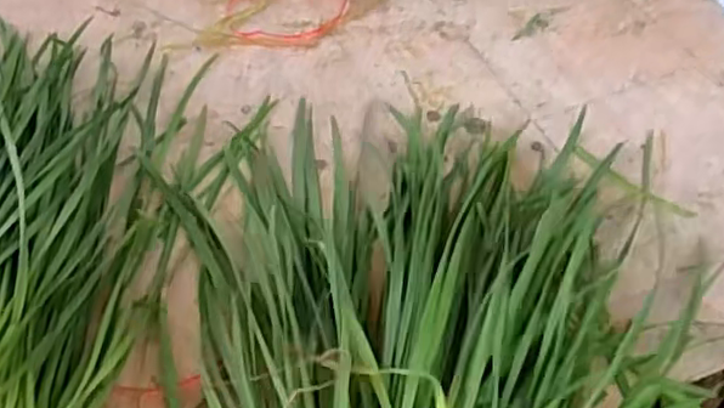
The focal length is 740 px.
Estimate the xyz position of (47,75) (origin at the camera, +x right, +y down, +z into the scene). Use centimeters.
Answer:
(-25.5, -10.4, 58.2)

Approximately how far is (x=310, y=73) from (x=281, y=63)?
0.028 m

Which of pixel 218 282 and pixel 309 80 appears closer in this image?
pixel 218 282

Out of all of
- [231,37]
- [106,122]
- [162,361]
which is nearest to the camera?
[162,361]

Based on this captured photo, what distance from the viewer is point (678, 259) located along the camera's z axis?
0.490 meters

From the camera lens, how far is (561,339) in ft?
1.312

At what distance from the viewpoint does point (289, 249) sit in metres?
0.462

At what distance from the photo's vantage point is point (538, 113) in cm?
56.6

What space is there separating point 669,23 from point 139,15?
0.447 m

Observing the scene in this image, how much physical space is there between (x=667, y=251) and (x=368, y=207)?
7.51 inches

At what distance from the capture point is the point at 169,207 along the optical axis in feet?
1.655

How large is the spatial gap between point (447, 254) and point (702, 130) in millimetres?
240

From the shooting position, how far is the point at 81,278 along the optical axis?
44.9 cm

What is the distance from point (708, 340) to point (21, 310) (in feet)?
1.282

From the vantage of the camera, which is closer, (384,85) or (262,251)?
(262,251)

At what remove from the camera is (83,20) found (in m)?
0.630

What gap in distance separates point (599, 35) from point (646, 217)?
18.5cm

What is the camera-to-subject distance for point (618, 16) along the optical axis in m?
0.628

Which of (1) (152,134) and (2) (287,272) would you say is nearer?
(2) (287,272)

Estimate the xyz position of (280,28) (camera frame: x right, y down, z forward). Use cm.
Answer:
(-7.1, -15.1, 63.1)

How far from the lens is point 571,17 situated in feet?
2.067

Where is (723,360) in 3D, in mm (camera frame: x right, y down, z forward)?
(206, 89, 450)

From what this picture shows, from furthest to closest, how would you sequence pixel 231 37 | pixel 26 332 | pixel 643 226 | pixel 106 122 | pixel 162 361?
pixel 231 37 → pixel 106 122 → pixel 643 226 → pixel 162 361 → pixel 26 332
